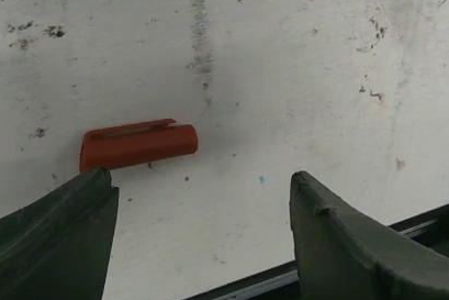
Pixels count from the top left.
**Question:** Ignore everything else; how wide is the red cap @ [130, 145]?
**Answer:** 0.014 metres

